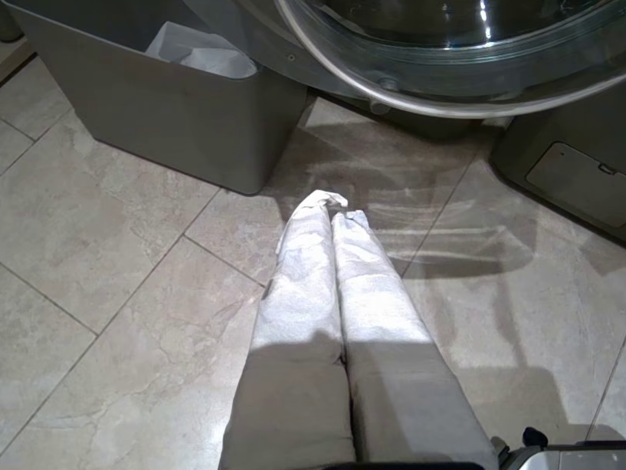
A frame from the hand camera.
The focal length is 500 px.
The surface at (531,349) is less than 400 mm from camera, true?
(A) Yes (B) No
(B) No
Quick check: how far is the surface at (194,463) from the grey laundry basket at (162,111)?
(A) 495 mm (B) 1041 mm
(A) 495 mm
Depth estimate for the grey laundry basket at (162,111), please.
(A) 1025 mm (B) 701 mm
(B) 701 mm
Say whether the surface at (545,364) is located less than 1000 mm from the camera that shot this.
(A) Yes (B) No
(A) Yes
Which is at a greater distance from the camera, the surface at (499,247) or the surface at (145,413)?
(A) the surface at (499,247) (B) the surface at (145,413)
(A) the surface at (499,247)
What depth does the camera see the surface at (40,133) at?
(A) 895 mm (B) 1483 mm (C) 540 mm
(A) 895 mm
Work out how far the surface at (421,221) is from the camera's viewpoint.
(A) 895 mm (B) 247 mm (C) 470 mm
(A) 895 mm
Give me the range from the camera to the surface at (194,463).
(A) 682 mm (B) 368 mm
(A) 682 mm
